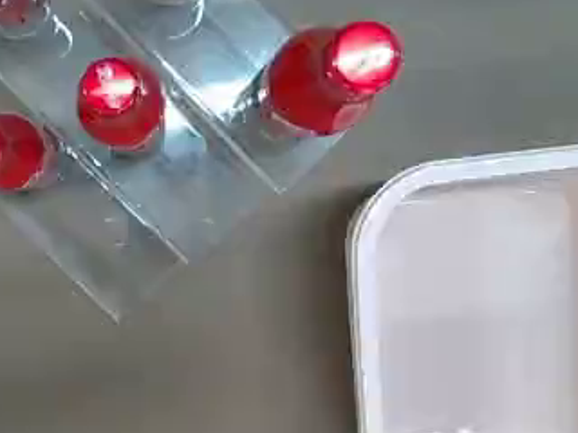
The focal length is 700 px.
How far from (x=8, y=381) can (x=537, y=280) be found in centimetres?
47.6

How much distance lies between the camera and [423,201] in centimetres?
62.6

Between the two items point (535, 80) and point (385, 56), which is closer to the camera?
point (385, 56)

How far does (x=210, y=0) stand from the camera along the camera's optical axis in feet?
1.886

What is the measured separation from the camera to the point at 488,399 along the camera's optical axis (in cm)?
65.0

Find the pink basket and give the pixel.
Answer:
(362, 304)

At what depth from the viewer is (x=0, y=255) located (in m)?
0.579

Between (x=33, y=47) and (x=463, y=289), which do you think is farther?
(x=463, y=289)

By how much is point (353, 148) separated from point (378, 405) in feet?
0.744

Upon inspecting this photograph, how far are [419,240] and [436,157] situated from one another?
0.072m

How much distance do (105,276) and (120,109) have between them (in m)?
0.299

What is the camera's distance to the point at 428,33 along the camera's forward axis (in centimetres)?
61.9

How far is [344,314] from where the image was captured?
62.9 cm

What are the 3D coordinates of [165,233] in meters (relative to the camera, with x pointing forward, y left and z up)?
(0.583, 0.104, -0.014)

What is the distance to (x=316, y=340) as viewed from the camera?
62.7 cm

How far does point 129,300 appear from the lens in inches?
23.61

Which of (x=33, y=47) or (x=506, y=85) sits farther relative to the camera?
(x=506, y=85)

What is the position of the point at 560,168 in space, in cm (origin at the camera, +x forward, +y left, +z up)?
(49.5, -17.5, 3.0)
